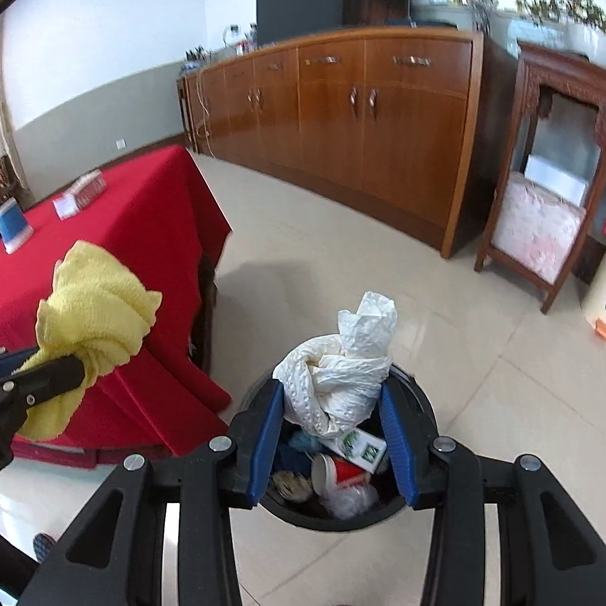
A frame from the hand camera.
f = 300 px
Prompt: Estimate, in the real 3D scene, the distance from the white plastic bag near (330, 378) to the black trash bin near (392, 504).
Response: 23.7cm

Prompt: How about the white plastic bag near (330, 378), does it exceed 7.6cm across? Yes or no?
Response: no

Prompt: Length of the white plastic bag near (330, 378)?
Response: Looks like 5.6cm.

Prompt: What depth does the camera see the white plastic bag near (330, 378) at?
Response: 11.1cm, roughly.

